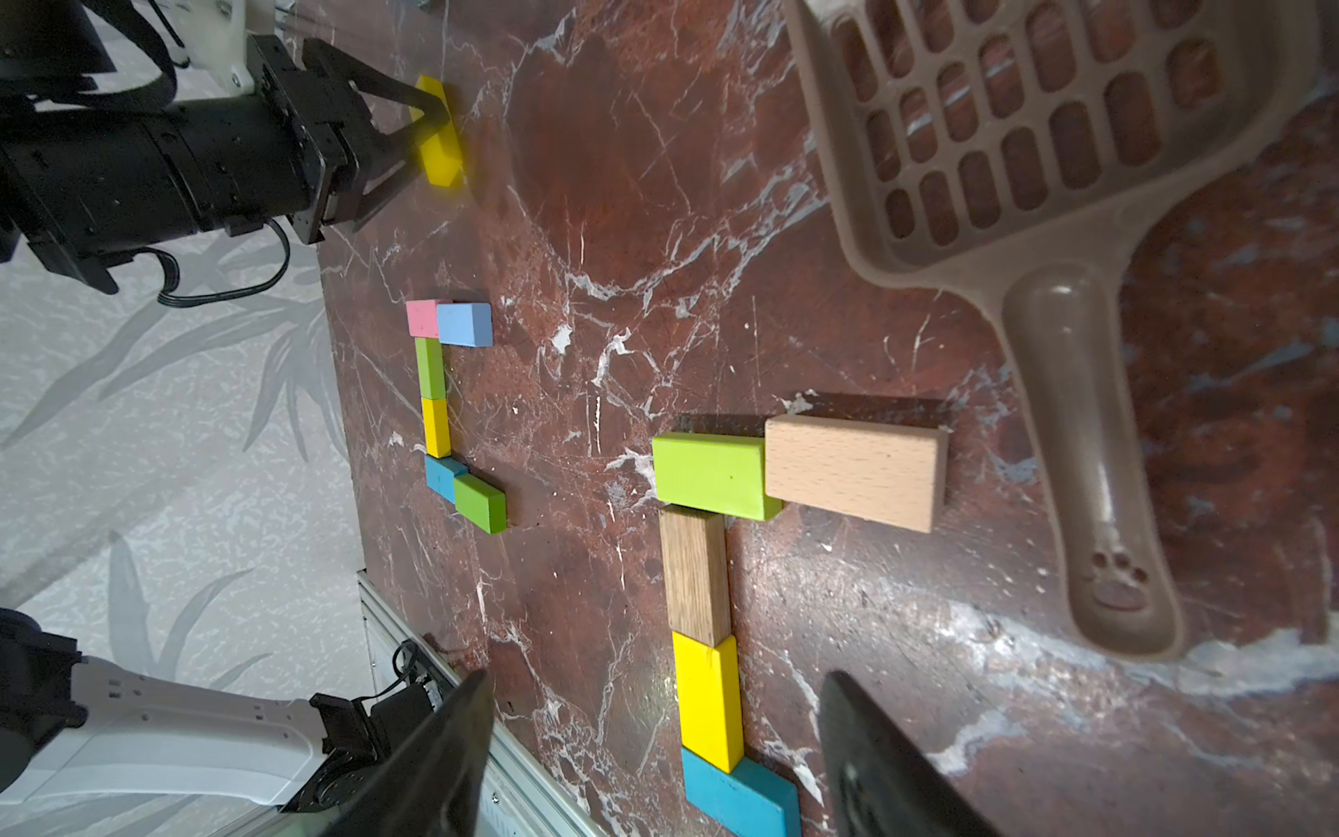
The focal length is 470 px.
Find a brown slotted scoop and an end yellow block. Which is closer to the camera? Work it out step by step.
Brown slotted scoop: at (1015, 129), depth ≈ 13.1 cm
End yellow block: at (704, 667), depth ≈ 22.8 cm
Compare the depths: 13.1 < 22.8
Answer: brown slotted scoop
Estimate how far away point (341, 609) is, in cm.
75.3
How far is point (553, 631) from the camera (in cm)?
35.3
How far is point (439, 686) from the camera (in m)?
0.53
